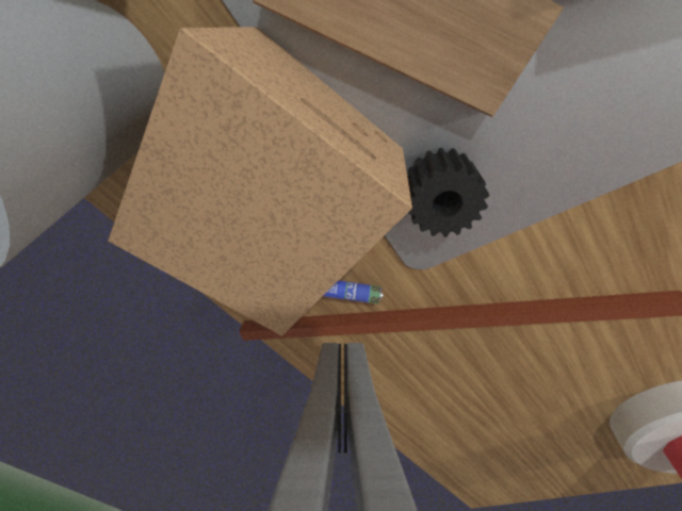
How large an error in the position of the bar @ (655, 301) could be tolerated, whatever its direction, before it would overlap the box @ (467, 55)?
110 mm
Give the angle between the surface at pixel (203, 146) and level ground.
0 degrees
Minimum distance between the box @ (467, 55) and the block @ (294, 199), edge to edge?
7 mm
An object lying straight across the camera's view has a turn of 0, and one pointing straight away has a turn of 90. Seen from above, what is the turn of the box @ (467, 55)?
22 degrees
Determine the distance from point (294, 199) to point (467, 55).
78 mm
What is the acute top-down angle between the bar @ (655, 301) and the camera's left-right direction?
12 degrees
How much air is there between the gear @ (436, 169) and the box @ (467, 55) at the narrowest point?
17 mm
